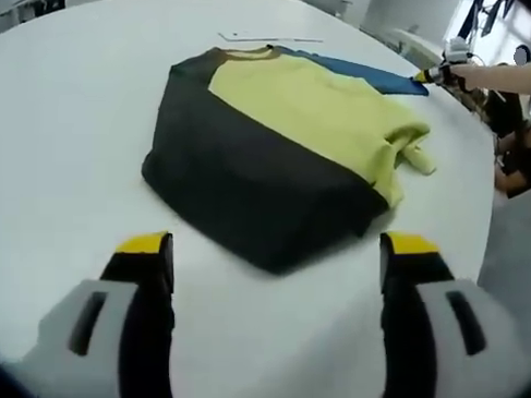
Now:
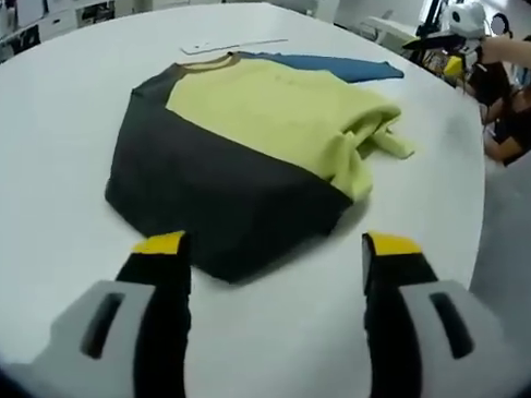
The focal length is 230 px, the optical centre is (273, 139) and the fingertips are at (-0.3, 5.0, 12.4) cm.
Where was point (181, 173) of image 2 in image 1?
[226, 159]
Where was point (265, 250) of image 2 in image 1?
[307, 244]
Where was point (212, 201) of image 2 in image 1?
[260, 191]
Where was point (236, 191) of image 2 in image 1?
[286, 184]
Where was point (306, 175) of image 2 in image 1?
[354, 177]
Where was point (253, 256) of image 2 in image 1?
[295, 249]
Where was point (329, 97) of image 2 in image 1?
[367, 105]
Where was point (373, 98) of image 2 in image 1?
[407, 113]
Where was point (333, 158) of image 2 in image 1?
[380, 165]
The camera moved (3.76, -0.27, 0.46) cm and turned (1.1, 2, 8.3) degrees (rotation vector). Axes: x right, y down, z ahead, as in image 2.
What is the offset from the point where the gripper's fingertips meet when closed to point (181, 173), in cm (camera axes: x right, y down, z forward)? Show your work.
In image 1: (226, 159)
Lens distortion: too large to triangulate
Depth by eye: about 18.4 cm
Right of the camera: about -7.9 cm
Down from the camera: about 2.9 cm
Offset = (right, down, depth) - fingertips = (-7.9, 2.9, 18.4) - (-0.3, 5.0, 12.4) = (-7.6, -2.1, 6.0) cm
Between the fingers? no
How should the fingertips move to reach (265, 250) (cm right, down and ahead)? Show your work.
In image 1: (307, 244)
Lens distortion: too large to triangulate
Depth by eye: about 15.1 cm
Right of the camera: about -0.6 cm
Down from the camera: about 7.9 cm
Offset = (right, down, depth) - fingertips = (-0.6, 7.9, 15.1) - (-0.3, 5.0, 12.4) = (-0.3, 2.9, 2.7) cm
Between the fingers? no
